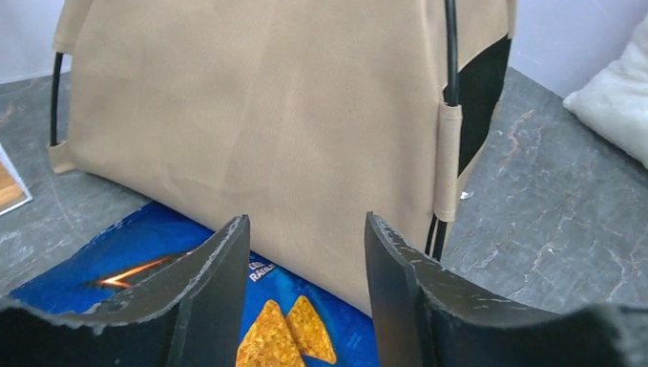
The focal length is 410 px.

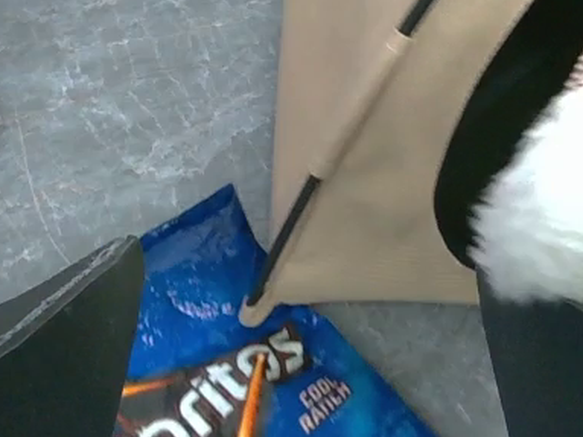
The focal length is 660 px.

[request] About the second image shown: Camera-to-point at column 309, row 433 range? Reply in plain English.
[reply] It's 336 millimetres away.
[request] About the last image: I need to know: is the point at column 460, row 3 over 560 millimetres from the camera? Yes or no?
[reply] no
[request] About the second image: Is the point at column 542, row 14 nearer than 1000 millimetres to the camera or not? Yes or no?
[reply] yes
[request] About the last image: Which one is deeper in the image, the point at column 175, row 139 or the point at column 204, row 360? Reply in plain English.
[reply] Looks like the point at column 175, row 139.
